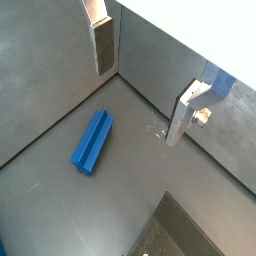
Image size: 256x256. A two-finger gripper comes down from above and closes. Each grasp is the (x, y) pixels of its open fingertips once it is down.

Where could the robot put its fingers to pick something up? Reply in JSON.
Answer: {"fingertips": [[79, 138], [109, 152]]}

